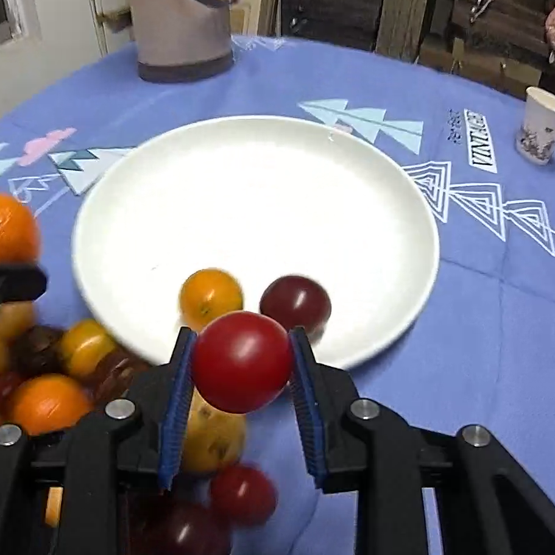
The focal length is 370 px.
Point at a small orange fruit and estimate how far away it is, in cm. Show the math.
Position in the image: (211, 296)
Edge pixels: (180, 310), (237, 281)
Apparent span = sqrt((237 - 180)^2 + (310 - 281)^2) = 64 px
Real span: about 3.5 cm
Distance = focal length * real span / apparent span = 370 * 3.5 / 64 = 20.2 cm
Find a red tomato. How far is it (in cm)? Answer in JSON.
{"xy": [242, 360], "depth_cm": 9.9}
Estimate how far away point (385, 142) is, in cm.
38.2
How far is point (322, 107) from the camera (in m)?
0.44
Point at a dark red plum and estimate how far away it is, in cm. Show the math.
Position in the image: (295, 304)
Edge pixels: (268, 287), (328, 320)
Apparent span = sqrt((328 - 268)^2 + (320 - 287)^2) = 68 px
Real span: about 3.8 cm
Distance = focal length * real span / apparent span = 370 * 3.8 / 68 = 20.7 cm
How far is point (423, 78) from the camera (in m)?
0.53
